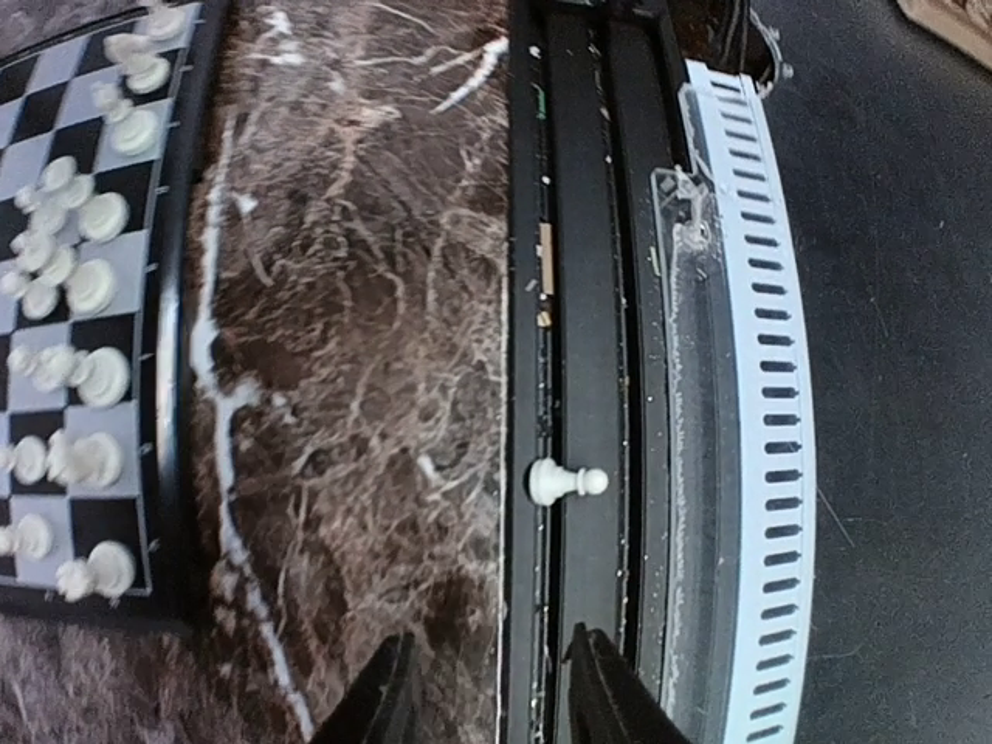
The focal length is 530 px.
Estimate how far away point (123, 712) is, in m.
0.144
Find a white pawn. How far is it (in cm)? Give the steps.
Pixel: (549, 481)
Edges: (529, 482), (608, 482)
Apparent span = 608 - 529 = 79 px
Actual span: about 2.6 cm
Depth = focal length * actual span / apparent span = 530 * 2.6 / 79 = 17.4 cm
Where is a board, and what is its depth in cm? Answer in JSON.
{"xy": [50, 120], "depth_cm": 16.7}
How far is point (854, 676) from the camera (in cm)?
16.9
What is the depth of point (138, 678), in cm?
14.8
